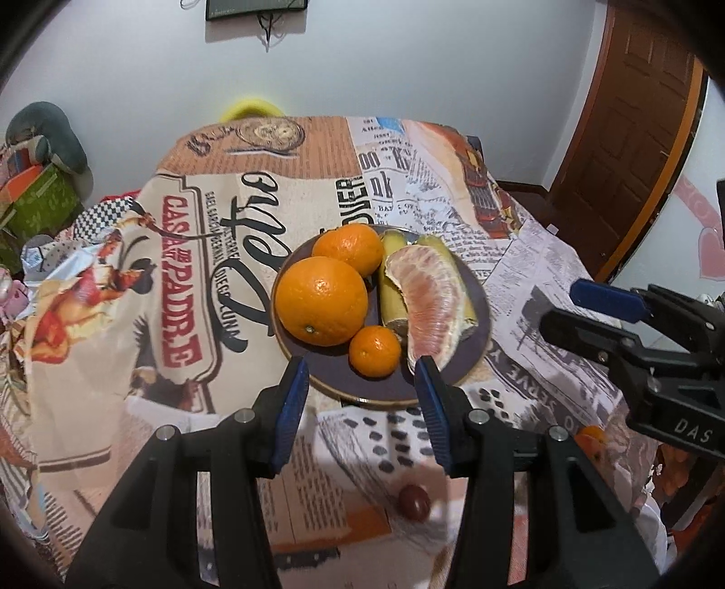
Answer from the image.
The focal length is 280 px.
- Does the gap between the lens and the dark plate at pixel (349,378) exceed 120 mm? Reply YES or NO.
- YES.
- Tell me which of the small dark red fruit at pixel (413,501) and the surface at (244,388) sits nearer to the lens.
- The small dark red fruit at pixel (413,501) is nearer the lens.
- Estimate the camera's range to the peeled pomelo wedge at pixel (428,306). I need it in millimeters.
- Depth: 195 mm.
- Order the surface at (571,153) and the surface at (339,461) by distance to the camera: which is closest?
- The surface at (339,461) is nearer.
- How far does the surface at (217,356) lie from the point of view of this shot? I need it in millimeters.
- Approximately 199 mm.
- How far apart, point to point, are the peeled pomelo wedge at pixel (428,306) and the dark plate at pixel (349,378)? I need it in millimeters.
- I'd say 77 mm.
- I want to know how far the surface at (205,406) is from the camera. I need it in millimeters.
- 175 mm from the camera.
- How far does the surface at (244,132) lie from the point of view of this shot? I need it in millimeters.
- It's about 407 mm away.
